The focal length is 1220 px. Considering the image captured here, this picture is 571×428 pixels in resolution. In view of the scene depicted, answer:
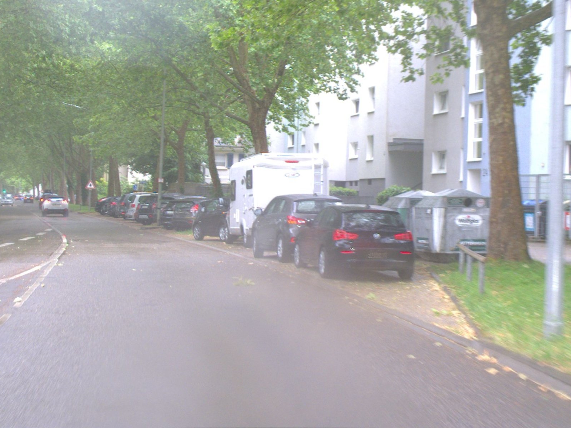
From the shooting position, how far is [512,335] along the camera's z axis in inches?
483

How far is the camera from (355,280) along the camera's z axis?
2200 cm

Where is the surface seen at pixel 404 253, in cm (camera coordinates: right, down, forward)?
(221, 73, 2287)

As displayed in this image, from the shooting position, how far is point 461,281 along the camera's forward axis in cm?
2039

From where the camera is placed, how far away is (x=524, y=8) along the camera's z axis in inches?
1073

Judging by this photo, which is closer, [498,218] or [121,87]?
[498,218]

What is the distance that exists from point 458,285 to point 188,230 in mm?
28318

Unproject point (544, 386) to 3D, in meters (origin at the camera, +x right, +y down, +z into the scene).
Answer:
(2.10, 1.40, 9.99)

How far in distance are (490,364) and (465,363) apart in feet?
0.94

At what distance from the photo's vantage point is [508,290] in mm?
17860

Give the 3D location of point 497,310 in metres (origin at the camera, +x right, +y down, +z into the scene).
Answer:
(2.49, 1.13, 14.44)

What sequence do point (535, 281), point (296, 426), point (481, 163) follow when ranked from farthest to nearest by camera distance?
1. point (481, 163)
2. point (535, 281)
3. point (296, 426)

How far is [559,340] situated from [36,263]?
15.4m

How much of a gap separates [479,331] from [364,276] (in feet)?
32.0

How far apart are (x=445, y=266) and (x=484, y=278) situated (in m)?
5.71

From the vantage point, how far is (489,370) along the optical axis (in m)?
10.8

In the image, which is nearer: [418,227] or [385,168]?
[418,227]

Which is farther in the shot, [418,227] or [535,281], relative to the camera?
[418,227]

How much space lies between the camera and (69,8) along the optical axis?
4135cm

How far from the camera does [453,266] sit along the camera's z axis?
2437 centimetres

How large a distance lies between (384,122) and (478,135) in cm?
1946

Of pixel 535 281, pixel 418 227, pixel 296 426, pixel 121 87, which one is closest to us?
pixel 296 426

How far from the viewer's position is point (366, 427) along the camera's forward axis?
313 inches
